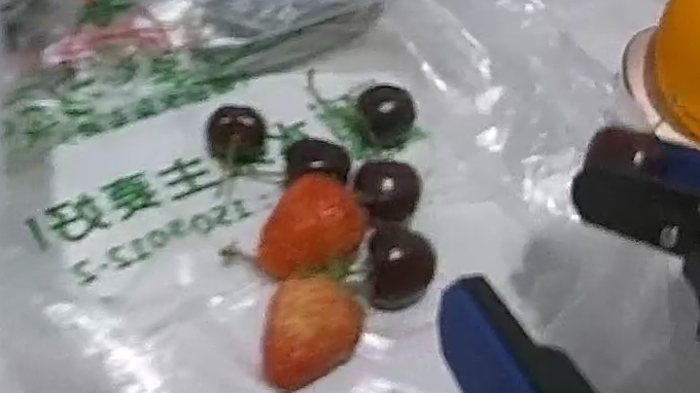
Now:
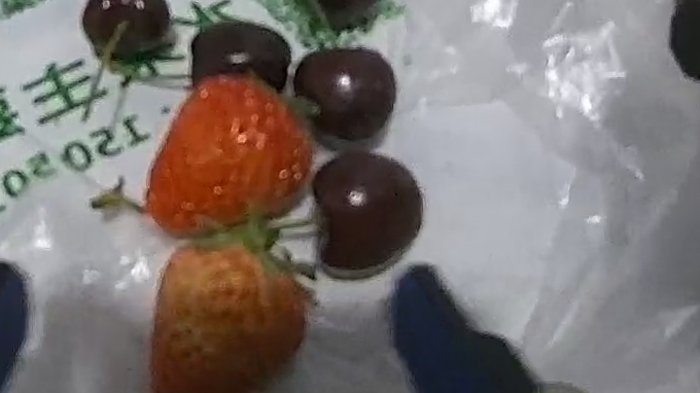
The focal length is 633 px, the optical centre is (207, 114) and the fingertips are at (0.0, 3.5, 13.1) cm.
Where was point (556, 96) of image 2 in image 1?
[530, 198]
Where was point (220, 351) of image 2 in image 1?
[315, 338]
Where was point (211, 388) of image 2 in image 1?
[304, 368]
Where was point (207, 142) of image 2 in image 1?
[305, 215]
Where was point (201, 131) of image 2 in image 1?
[300, 208]
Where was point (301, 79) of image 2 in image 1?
[359, 180]
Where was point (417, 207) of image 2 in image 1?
[433, 264]
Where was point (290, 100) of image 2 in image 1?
[352, 192]
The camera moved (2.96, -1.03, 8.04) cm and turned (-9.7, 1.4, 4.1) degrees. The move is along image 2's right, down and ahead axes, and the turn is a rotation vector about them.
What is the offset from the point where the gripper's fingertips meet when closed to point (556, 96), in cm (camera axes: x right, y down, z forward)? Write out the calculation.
In image 1: (530, 198)
Lens distortion: too large to triangulate
Depth ≈ 16.4 cm
Right of the camera ≈ 10.2 cm
Down from the camera ≈ -0.5 cm
Offset = (right, down, depth) − fingertips = (10.2, -0.5, 16.4) − (0.0, 3.5, 13.1) = (10.2, -4.0, 3.3) cm
Between the fingers? no
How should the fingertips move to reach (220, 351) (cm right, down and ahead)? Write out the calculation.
In image 1: (315, 338)
Lens distortion: small
Corrected for the turn = (315, 338) rotated by (9.7, -1.4, -4.1) degrees = (306, 215)
Parallax in y = 215 − 351 = -136 px
Pixels from centre = 215 − 114 = 101 px
Depth = (focal length × move down − pixels from centre × move ahead) / parallax = (633 × (-1.03) − 101 × 8.04) / (-136) = (-651.99 − 812.04) / (-136) = -1464.03 / (-136) = 10.8 cm
Right of the camera ≈ 0.2 cm
Down from the camera ≈ 4.2 cm
Offset = (right, down, depth) − fingertips = (0.2, 4.2, 10.8) − (0.0, 3.5, 13.1) = (0.2, 0.7, -2.3) cm
Between the fingers? yes
